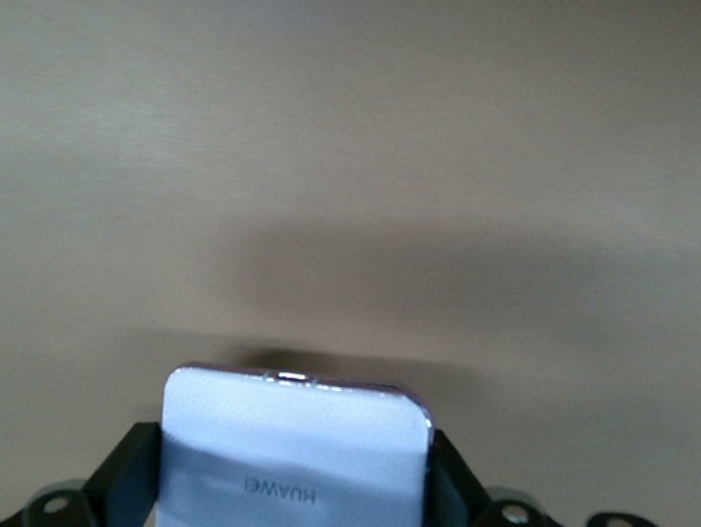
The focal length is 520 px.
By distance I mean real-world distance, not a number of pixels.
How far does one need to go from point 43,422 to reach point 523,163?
19.3 cm

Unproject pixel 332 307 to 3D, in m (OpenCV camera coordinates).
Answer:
(-0.006, 0.015, 0.182)

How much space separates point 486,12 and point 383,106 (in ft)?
0.15

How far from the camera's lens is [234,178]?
0.17 m

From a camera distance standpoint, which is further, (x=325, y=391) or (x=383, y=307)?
(x=383, y=307)

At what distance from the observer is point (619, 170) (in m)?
0.18

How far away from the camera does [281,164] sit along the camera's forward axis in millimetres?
175

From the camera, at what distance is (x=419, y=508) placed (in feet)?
0.43

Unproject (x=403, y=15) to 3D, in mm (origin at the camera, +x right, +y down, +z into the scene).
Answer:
(17, -82, 170)

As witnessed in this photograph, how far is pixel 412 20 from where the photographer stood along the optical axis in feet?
0.56

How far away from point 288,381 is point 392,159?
0.08 m

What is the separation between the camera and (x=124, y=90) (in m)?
0.17

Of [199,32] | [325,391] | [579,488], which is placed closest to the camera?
[325,391]

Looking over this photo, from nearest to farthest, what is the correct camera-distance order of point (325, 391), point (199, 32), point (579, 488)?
point (325, 391), point (199, 32), point (579, 488)

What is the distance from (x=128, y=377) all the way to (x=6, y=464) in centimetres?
5.8

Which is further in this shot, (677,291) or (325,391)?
(677,291)

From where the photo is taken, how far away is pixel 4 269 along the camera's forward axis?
0.579 feet

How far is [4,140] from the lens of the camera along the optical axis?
6.73 inches

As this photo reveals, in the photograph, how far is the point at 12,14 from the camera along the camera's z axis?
16.6 cm

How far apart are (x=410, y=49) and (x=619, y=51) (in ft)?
0.23

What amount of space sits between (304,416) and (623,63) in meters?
0.15

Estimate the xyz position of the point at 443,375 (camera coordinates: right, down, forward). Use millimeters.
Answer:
(33, 40, 186)

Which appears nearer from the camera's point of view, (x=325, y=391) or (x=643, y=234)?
(x=325, y=391)
